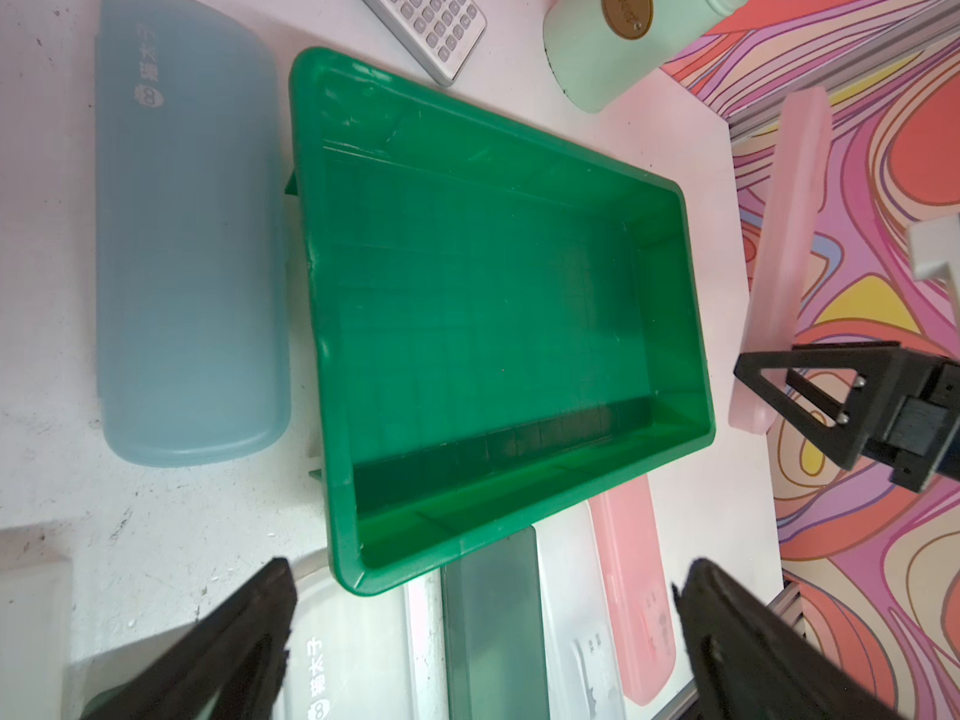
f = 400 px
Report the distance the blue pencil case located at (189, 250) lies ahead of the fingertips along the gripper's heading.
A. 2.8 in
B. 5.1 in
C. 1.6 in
B.
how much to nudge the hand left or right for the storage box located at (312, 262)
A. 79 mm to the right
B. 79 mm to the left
B.
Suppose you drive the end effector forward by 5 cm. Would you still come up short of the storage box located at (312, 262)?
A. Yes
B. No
A.
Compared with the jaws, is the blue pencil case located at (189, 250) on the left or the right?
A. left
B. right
A.
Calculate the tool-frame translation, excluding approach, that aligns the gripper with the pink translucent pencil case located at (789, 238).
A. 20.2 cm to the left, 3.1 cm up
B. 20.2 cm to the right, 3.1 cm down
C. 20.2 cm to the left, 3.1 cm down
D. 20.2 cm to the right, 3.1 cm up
D.
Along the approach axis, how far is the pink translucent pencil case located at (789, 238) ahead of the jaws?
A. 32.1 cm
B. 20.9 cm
B.
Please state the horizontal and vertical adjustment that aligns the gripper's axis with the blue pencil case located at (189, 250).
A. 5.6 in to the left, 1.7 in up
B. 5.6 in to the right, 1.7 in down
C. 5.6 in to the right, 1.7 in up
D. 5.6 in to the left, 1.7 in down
A.
